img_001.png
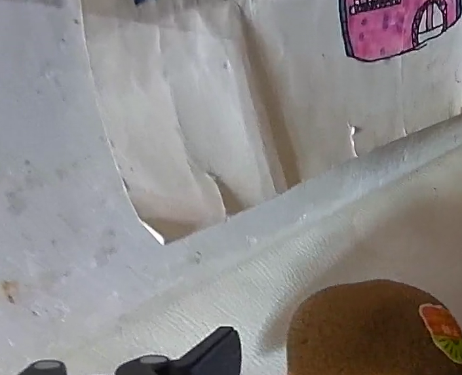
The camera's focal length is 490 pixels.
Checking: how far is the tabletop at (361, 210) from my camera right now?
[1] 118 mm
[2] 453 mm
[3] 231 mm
3
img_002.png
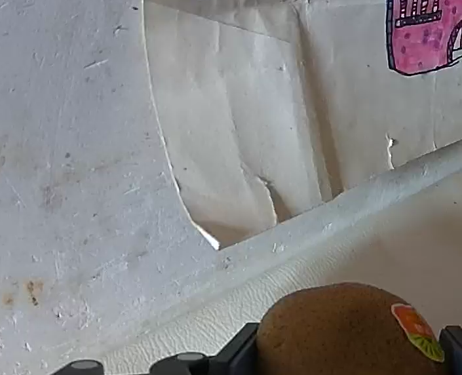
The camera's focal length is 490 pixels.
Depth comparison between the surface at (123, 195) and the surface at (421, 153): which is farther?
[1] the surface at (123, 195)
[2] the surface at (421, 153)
2
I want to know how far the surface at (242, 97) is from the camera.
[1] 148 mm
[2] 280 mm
1
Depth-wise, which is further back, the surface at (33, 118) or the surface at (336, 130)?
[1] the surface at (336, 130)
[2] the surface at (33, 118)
1
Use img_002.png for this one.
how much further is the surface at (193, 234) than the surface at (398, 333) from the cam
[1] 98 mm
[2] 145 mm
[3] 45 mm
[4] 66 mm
4
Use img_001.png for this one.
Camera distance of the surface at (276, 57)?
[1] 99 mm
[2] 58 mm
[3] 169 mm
3
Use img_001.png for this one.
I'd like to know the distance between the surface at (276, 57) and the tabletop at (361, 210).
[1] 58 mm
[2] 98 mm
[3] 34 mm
2
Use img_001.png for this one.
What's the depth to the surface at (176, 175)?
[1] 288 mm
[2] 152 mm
2
